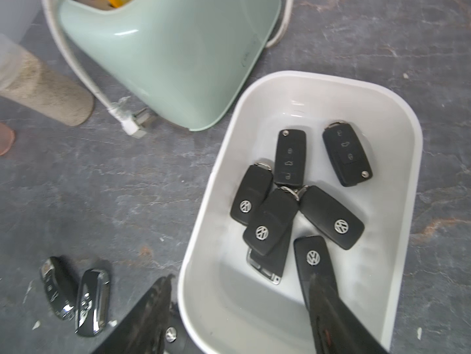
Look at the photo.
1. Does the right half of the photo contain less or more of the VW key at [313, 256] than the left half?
more
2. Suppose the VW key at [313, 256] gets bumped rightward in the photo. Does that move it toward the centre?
no
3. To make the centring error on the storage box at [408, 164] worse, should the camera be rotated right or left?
left
